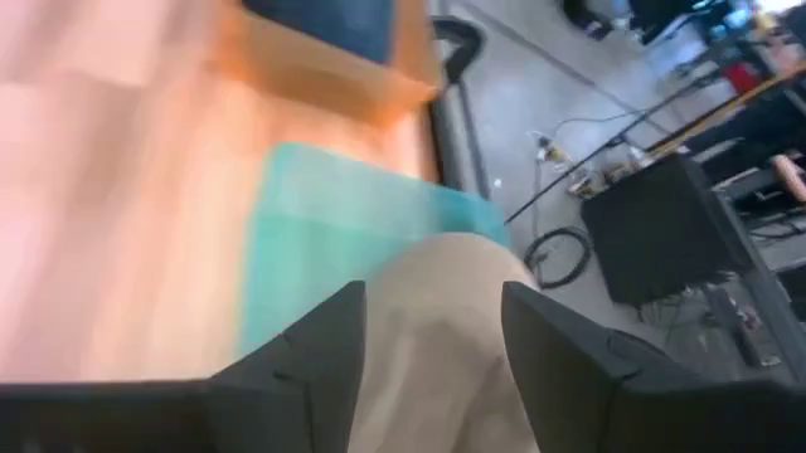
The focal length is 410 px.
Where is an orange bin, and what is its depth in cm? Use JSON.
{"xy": [309, 71], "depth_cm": 31.7}
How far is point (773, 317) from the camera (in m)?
1.966
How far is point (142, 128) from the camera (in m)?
0.262
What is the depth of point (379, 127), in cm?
38.8
